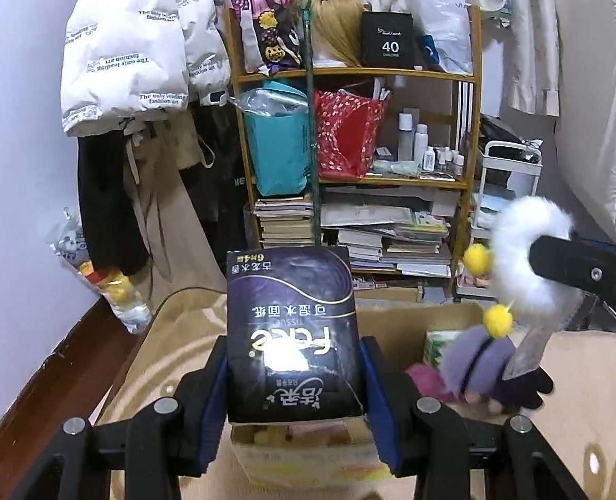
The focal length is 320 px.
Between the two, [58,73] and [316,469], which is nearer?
[316,469]

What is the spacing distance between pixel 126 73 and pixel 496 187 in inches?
44.55

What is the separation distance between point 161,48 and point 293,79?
388 mm

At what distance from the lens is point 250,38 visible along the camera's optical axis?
0.713 metres

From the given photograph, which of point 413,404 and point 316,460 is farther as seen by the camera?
point 316,460

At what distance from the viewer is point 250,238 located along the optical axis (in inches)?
42.76

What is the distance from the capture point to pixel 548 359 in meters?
0.348

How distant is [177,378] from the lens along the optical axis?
381 millimetres

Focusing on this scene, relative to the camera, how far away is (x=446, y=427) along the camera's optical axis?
0.215ft

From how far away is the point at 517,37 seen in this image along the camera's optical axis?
69.9 centimetres

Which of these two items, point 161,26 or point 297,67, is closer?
point 161,26

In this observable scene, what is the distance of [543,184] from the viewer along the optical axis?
1027 mm

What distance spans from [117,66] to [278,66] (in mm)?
444

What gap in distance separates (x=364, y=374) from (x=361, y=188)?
3.031ft

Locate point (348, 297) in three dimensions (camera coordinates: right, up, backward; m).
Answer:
(0.014, -0.017, -0.111)

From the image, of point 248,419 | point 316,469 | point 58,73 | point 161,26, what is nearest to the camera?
point 248,419

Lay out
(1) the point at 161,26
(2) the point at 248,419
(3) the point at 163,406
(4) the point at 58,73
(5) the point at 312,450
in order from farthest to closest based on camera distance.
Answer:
(4) the point at 58,73 > (1) the point at 161,26 > (5) the point at 312,450 > (2) the point at 248,419 > (3) the point at 163,406

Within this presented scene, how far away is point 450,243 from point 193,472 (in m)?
1.096

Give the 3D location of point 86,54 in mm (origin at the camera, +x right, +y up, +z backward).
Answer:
(-449, 413, -450)

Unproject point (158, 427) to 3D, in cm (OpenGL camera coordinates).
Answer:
(-3.6, -4.3, -6.3)

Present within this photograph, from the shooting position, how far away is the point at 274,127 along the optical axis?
0.799 meters

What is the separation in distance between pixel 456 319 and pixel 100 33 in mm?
804

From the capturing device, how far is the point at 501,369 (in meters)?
0.209
